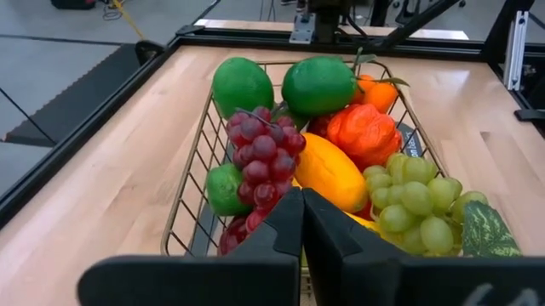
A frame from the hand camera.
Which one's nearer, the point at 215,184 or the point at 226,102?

point at 215,184

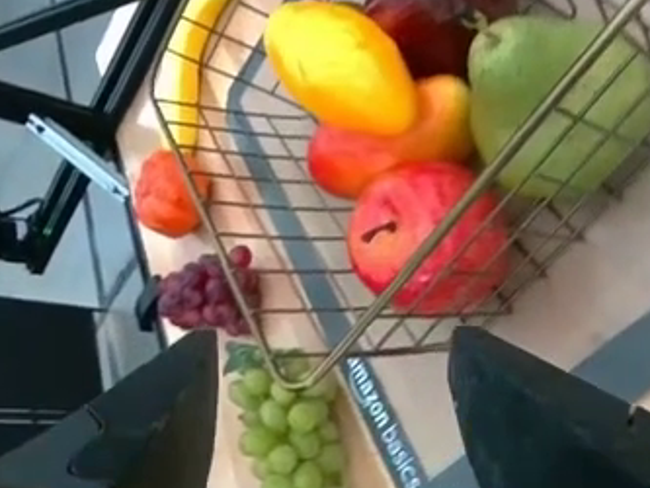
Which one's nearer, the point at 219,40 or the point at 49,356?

point at 219,40

